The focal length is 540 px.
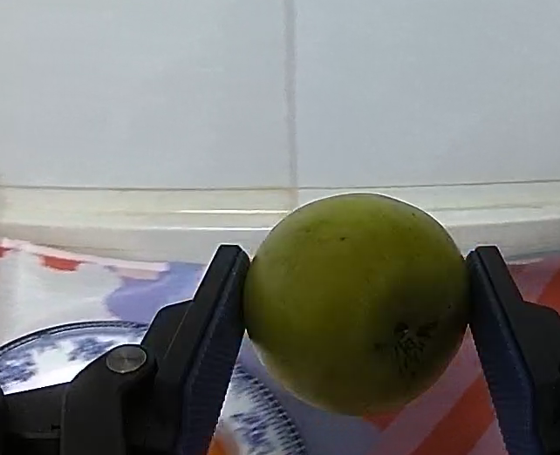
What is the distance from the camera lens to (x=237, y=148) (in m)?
0.31

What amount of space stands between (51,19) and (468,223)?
27.4 cm

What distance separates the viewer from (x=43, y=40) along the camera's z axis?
26.6cm

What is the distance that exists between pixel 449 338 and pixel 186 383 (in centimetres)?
5.3

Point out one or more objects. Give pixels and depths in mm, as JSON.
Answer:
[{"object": "big round green fruit", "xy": [356, 300], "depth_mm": 92}, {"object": "white tiled wall", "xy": [450, 33], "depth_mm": 253}]

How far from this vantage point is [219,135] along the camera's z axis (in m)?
0.30

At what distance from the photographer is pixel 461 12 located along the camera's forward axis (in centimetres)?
24.5

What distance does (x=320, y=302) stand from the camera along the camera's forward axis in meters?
0.09

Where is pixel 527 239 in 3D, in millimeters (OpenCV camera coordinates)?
(161, 12, 327)

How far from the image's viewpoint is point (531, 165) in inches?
12.10

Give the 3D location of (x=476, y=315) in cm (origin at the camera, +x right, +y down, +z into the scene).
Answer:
(3.9, 1.9, 10.2)

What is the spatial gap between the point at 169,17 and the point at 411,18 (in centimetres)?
12.4

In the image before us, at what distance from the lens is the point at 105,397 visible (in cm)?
7.4

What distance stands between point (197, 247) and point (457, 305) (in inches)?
9.89

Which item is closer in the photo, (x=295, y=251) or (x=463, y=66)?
(x=295, y=251)

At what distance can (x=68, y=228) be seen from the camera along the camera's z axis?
33.5 centimetres

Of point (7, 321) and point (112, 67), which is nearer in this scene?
point (112, 67)
